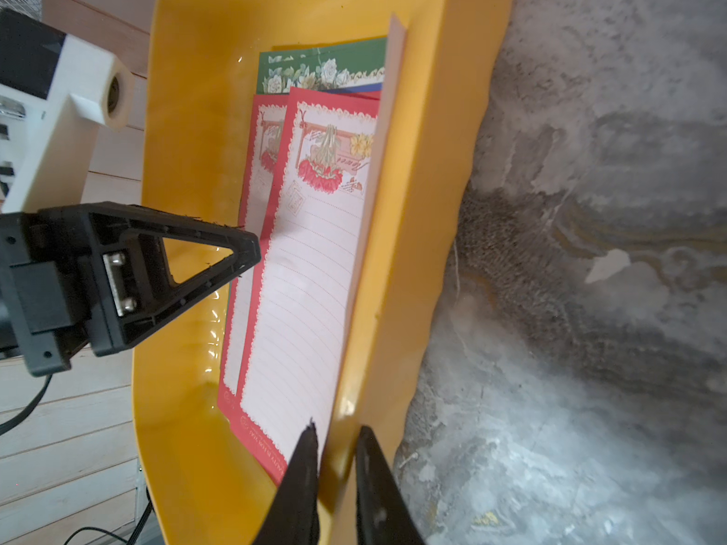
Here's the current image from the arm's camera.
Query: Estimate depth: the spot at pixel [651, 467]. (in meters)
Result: 0.100 meters.
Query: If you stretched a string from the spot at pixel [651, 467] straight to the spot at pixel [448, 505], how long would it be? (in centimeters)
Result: 7.7 centimeters.
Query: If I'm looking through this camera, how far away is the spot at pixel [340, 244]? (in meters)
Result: 0.173 meters.
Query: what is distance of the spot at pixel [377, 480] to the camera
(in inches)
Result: 2.9 inches.
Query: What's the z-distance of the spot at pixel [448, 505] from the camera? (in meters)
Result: 0.142 meters.
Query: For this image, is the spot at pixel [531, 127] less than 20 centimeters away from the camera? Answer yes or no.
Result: Yes.
